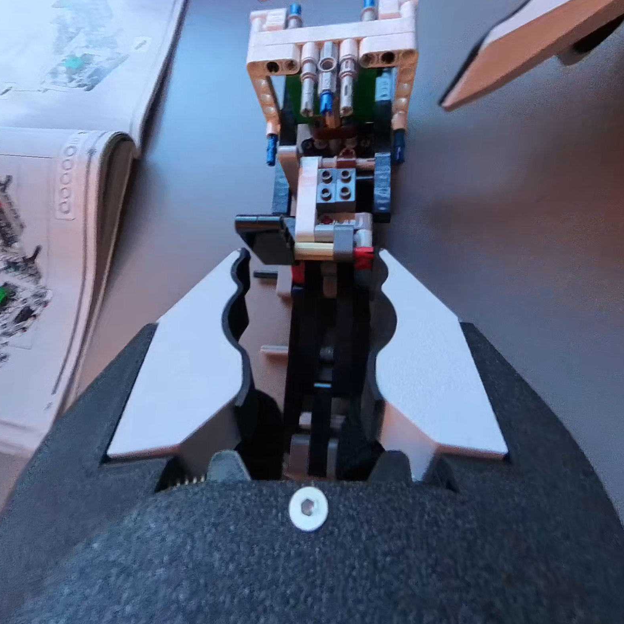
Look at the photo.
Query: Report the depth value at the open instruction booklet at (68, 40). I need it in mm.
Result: 226 millimetres
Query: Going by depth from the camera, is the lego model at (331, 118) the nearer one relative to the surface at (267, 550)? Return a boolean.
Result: False
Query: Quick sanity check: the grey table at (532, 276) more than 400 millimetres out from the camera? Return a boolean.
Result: False
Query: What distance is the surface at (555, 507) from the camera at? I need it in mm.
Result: 57 millimetres
